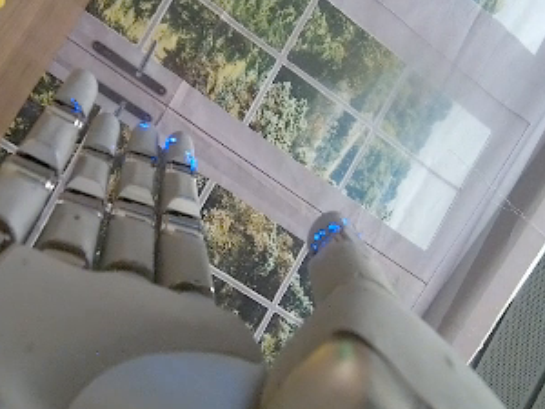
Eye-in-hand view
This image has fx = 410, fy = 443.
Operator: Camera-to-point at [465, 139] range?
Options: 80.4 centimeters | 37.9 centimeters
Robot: 80.4 centimeters
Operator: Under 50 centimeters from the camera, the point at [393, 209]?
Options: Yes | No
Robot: No
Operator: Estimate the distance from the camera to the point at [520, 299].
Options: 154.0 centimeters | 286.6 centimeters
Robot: 154.0 centimeters
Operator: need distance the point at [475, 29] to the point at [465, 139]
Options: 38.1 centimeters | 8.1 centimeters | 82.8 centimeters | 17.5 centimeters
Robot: 17.5 centimeters
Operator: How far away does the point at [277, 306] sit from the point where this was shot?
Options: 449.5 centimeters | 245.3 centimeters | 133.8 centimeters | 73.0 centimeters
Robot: 73.0 centimeters
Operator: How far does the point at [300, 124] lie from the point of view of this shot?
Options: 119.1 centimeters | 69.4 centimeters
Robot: 69.4 centimeters
